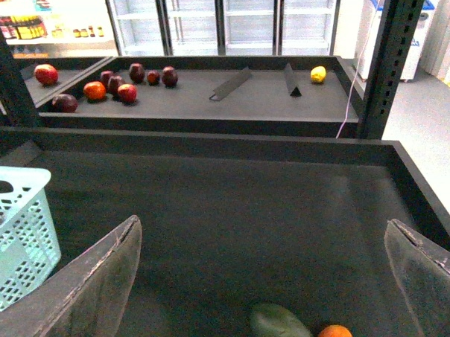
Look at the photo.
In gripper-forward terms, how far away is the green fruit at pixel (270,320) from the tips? 18.5cm
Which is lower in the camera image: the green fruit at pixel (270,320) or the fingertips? the green fruit at pixel (270,320)
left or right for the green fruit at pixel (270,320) right
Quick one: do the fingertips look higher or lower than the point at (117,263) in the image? higher
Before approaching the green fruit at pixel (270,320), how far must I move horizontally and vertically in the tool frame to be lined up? 3.9cm right, 35.2cm down
